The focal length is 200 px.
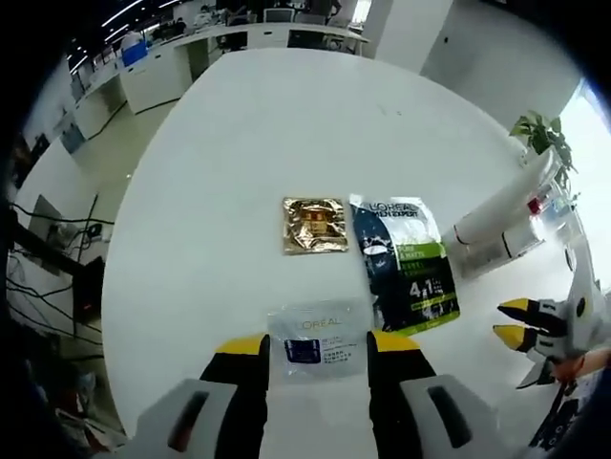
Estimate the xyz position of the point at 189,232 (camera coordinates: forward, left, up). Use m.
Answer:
(0.180, 0.129, 0.009)

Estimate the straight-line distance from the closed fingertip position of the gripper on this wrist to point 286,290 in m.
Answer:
0.054

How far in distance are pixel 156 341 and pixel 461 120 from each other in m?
0.872

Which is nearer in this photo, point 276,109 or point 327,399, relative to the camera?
point 327,399

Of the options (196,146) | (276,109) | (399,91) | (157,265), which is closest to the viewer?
(157,265)

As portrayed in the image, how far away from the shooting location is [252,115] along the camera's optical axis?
0.887 feet

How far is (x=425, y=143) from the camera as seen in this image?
12.12 inches

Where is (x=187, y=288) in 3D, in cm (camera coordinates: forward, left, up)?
(15.8, 11.9, -4.4)

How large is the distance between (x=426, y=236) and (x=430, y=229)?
15mm

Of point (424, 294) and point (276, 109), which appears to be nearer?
point (424, 294)

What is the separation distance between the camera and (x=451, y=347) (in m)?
0.165

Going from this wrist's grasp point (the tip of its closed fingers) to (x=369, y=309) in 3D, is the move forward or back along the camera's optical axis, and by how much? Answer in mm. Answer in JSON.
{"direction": "forward", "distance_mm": 51}

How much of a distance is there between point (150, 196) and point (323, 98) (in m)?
0.342

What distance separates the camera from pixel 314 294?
6.89 inches

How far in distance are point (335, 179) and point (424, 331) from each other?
0.198 metres

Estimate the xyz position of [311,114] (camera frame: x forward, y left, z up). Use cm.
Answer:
(28.8, 0.5, 21.0)

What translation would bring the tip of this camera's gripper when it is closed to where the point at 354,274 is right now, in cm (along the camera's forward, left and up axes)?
(6.3, -4.1, 1.9)

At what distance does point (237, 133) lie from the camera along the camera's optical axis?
24.8 cm

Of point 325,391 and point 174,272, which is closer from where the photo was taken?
point 325,391

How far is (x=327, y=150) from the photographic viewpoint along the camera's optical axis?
0.252 metres

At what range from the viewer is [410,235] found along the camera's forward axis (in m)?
0.208

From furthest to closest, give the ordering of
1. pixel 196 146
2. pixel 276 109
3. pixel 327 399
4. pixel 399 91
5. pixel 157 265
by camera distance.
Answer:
pixel 399 91, pixel 276 109, pixel 196 146, pixel 157 265, pixel 327 399

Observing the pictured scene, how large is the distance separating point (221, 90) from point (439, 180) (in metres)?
0.457

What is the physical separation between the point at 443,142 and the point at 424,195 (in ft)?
0.679

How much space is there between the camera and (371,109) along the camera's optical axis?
1.076ft

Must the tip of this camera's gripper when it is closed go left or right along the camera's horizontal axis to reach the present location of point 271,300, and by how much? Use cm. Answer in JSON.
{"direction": "left", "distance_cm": 3.5}

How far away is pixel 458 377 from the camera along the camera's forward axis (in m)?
0.150
